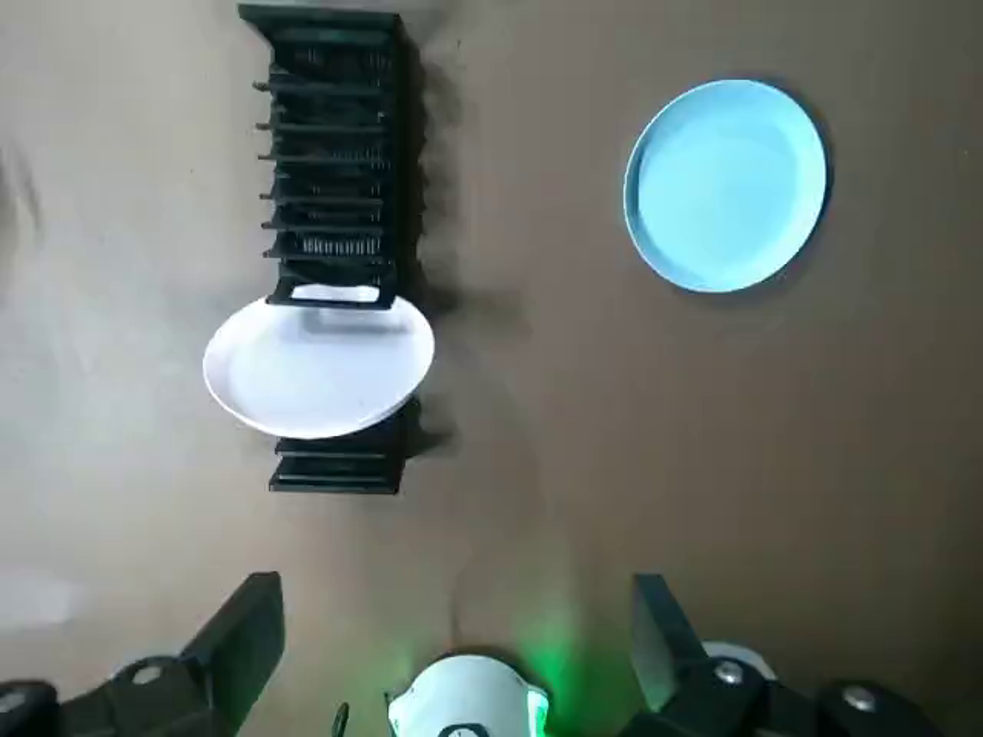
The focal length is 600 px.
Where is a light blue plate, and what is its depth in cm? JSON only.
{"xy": [725, 177], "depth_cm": 54.6}
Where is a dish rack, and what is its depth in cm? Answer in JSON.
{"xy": [343, 146], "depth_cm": 50.3}
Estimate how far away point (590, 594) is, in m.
0.676
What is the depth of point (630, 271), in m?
0.573
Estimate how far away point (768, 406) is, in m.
0.616
